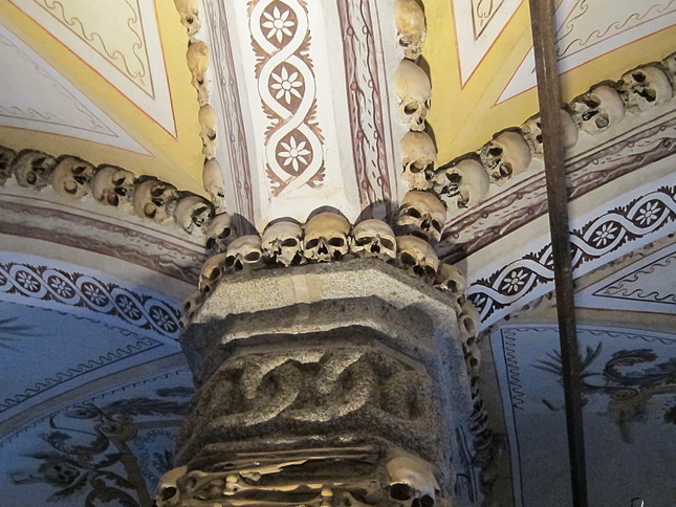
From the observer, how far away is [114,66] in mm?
3644

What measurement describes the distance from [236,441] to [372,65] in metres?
1.20

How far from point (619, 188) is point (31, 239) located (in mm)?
1899

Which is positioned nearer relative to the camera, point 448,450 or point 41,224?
point 448,450

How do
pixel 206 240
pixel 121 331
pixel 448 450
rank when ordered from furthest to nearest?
1. pixel 121 331
2. pixel 206 240
3. pixel 448 450

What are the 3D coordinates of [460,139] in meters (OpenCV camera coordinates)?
(0.38, -0.35, 3.51)

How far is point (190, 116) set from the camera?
362cm

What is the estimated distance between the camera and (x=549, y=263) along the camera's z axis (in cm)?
360

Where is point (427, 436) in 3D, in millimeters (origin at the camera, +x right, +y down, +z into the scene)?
(208, 427, 2657)

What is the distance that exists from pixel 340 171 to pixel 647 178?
36.7 inches

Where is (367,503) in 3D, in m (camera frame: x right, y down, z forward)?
(0.06, 0.53, 2.39)

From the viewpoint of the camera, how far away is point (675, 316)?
3.98m

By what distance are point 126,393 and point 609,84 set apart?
2.17 m

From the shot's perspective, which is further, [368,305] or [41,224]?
[41,224]

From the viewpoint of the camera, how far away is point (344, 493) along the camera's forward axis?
240 cm

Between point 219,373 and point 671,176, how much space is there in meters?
1.51

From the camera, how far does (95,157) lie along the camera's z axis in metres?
3.77

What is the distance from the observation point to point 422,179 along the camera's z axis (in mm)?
3359

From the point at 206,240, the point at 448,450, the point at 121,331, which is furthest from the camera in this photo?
the point at 121,331

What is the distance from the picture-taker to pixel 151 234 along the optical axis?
369 cm

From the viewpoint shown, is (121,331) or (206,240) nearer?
(206,240)

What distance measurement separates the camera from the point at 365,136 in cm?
329

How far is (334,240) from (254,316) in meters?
0.31
